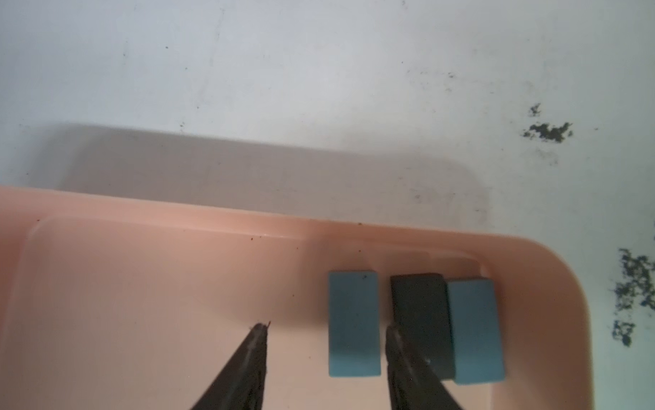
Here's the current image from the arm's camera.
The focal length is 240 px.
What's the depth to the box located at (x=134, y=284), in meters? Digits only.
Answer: 0.127
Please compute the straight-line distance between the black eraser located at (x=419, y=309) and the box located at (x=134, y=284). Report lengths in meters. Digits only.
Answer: 0.146
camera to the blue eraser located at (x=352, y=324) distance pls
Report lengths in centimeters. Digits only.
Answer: 11.7
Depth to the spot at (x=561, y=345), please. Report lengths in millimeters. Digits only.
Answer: 99
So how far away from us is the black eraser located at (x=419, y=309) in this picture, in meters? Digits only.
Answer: 0.118
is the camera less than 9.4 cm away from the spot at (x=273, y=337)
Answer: No.
